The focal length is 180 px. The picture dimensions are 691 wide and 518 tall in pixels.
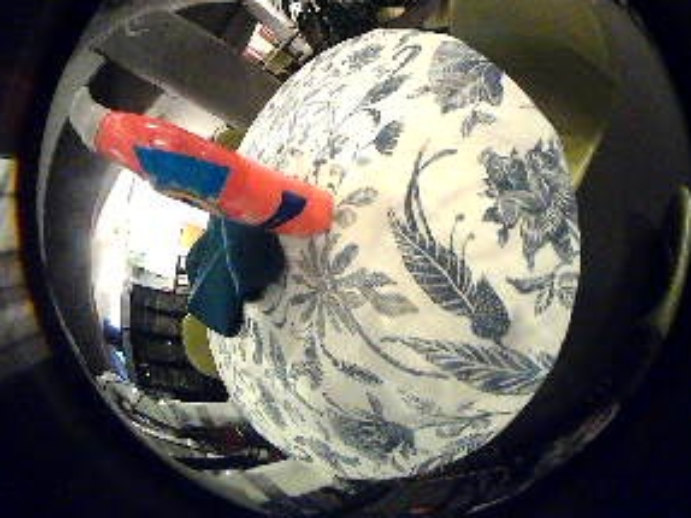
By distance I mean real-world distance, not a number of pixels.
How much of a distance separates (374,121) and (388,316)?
0.575ft

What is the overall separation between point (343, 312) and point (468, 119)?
18.0cm

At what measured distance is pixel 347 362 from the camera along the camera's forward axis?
14.9 centimetres

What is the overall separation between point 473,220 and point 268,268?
0.662 feet

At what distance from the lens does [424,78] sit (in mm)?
103

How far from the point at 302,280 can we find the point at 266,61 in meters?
3.620

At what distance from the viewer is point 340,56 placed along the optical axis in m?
0.200

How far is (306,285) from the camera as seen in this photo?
188 millimetres

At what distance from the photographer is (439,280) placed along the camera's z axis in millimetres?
105

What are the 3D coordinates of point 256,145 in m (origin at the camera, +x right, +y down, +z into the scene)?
(-0.249, -0.279, 0.393)

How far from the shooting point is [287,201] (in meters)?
0.123

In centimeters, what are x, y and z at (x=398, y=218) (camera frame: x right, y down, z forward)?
(3.8, -2.8, 12.4)

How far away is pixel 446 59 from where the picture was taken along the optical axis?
0.276 ft

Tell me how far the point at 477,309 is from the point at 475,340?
0.063ft

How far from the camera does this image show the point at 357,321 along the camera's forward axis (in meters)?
0.144

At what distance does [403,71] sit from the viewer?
11.8 cm

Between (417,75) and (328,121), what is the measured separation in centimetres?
12.8

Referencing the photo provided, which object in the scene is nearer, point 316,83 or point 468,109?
point 468,109

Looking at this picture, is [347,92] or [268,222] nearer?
[268,222]

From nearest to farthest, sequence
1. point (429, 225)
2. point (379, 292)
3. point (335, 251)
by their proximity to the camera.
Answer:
1. point (429, 225)
2. point (379, 292)
3. point (335, 251)

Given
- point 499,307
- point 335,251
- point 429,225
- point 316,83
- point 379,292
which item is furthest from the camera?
point 316,83

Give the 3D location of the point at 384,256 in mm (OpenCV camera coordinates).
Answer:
(28, -1, 132)

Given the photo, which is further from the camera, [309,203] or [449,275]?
[309,203]
